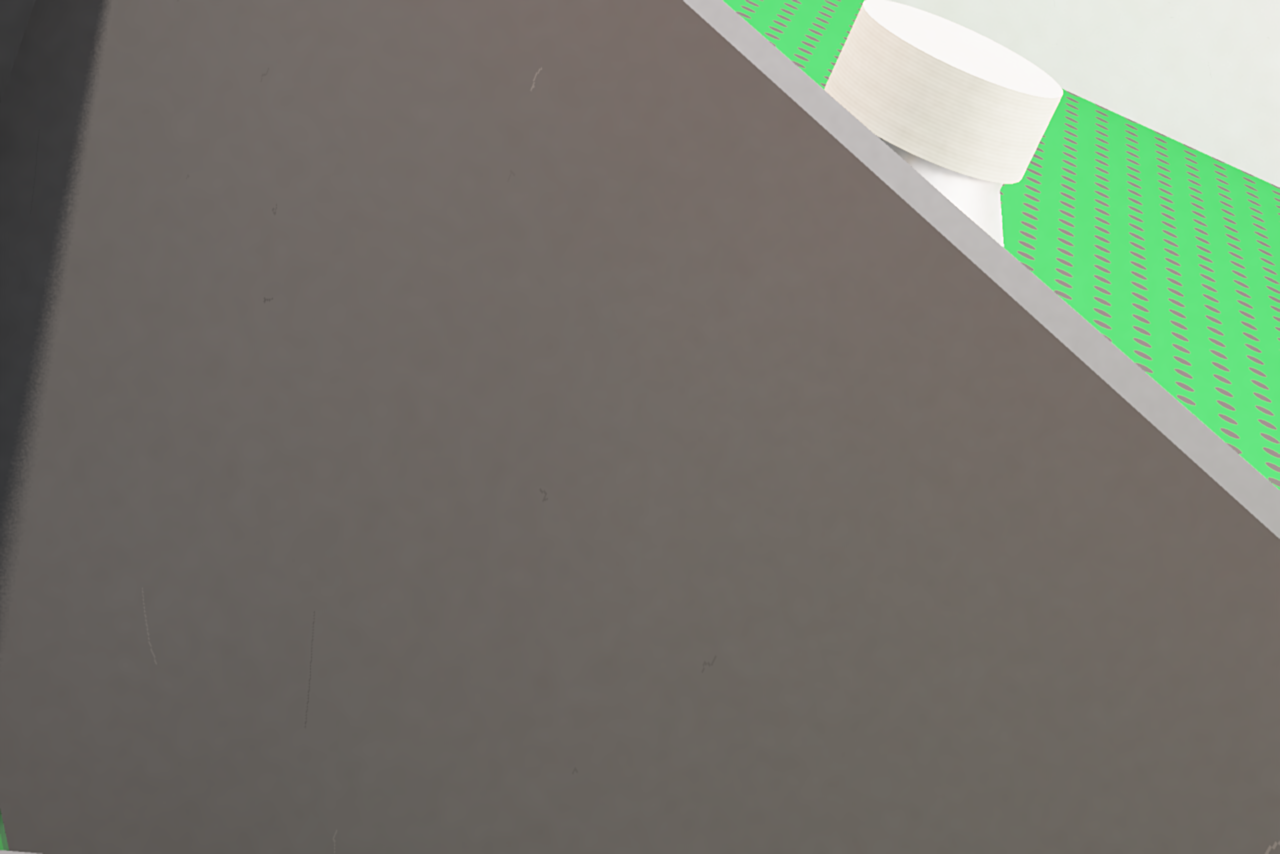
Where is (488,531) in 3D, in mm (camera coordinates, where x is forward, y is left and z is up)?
(252, 14, -10)

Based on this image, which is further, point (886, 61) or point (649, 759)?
point (886, 61)

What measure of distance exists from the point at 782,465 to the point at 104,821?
5.11 inches

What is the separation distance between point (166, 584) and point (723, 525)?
10.9cm

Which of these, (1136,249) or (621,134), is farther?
(1136,249)

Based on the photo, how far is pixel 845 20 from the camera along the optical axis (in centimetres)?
115.5

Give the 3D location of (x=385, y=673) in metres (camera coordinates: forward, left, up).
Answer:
(0.265, 0.024, -0.024)

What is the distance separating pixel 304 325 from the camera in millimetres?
292

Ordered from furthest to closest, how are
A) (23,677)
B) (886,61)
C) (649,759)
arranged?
(886,61)
(23,677)
(649,759)

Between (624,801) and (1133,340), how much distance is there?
67.7cm

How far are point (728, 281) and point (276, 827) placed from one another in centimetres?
8.6

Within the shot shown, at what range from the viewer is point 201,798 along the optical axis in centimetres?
29.4

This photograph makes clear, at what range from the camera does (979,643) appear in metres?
0.193

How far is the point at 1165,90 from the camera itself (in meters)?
1.207

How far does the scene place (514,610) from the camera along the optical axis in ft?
0.808

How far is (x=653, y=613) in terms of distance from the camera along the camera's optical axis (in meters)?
0.227

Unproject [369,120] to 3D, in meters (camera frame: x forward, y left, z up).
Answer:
(0.287, 0.028, 0.032)

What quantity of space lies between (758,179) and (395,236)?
0.063 metres

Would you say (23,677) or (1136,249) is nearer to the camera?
(23,677)

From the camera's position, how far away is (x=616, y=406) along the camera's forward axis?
0.779 ft

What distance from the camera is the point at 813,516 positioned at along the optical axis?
0.693ft

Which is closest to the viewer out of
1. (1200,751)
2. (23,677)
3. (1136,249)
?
(1200,751)

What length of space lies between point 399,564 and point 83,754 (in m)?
0.076
